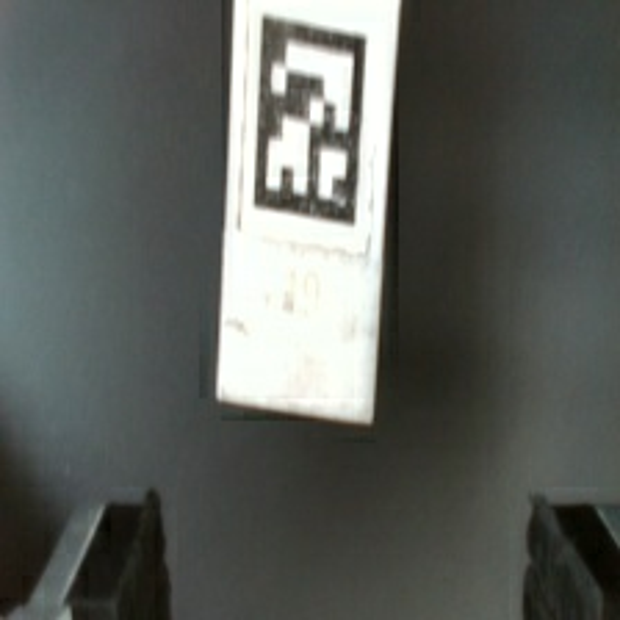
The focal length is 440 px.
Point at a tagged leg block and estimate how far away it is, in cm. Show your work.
Position in the image: (305, 236)
Edge pixels: (226, 203), (384, 213)
Apparent span = √((384 - 226)² + (213 - 203)²) = 158 px
Actual span ≈ 3.0 cm
Distance from the camera = focal length · actual span / apparent span = 440 · 3.0 / 158 = 8.4 cm
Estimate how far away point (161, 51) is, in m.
0.11
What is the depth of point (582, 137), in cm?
11.8
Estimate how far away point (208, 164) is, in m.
0.11
